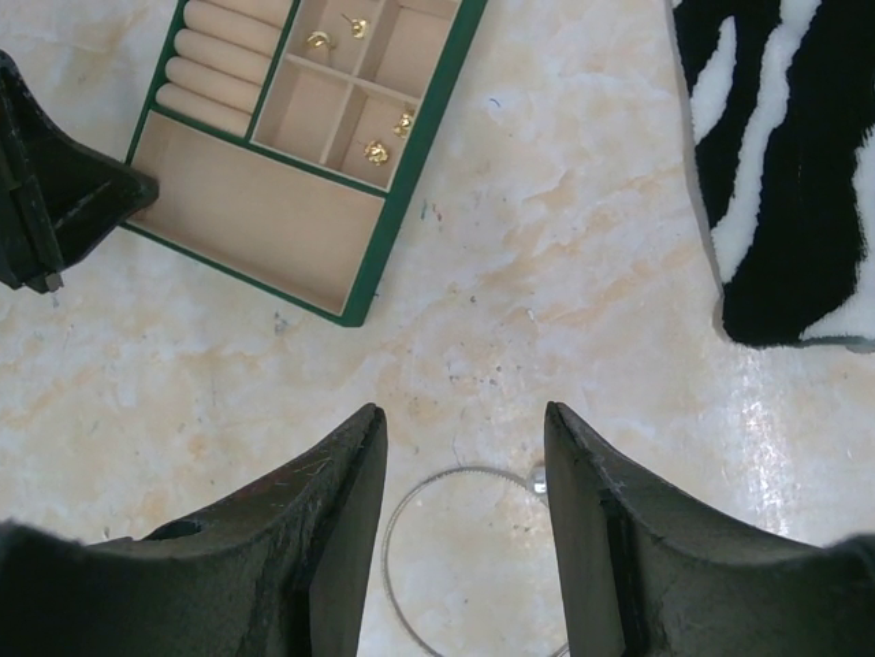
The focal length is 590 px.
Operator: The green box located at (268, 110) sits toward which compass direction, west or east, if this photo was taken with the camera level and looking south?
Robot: east
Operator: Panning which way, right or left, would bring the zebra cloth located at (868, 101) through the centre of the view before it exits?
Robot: right
